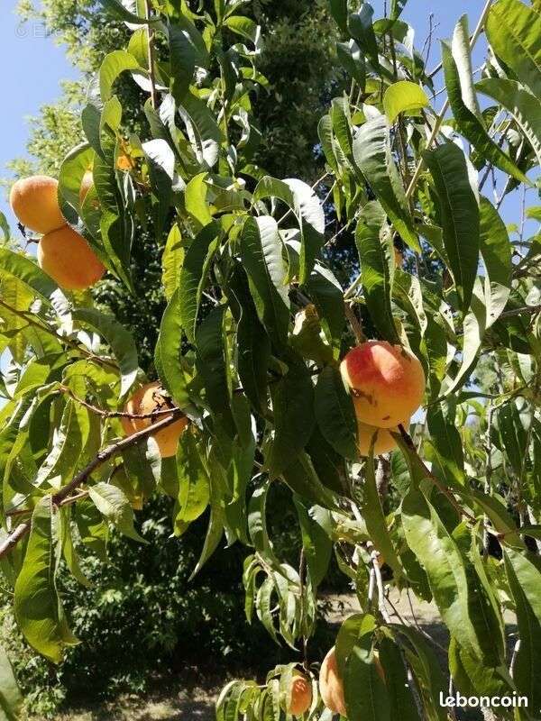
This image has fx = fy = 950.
Operator: Measure the green leaf located at (444,573) for me, longest side. Report lengths in centimetres. Round it. Say it as you would aloud.
Robot: fourteen centimetres
Operator: How wide must the gripper open to fit around the green leaf located at (444,573)? Report lengths in centimetres. Round it. Say it as you would aloud.
Robot: three centimetres
Operator: Before I do anything, I need to know how wide the ripe peach located at (383,383) is. Report lengths in centimetres. Round it. Say it as you would aloud.
Robot: seven centimetres
